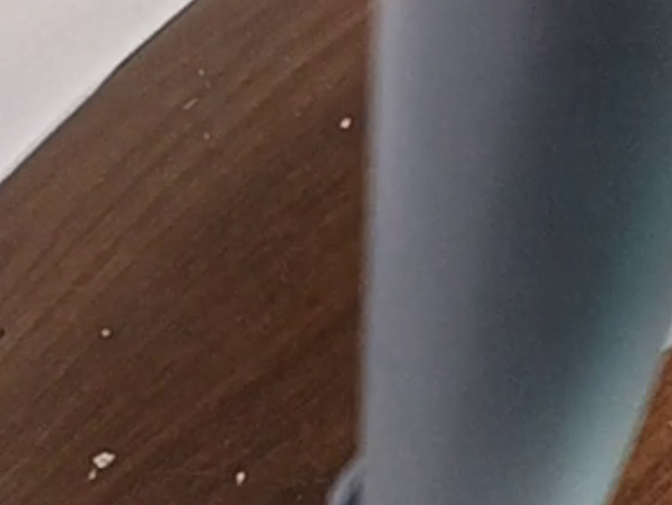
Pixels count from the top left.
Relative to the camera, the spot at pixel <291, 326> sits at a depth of 23 cm.
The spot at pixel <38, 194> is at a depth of 34 cm.
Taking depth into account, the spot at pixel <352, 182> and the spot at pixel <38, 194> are 16 cm apart.
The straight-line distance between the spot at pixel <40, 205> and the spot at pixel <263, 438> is 17 cm.
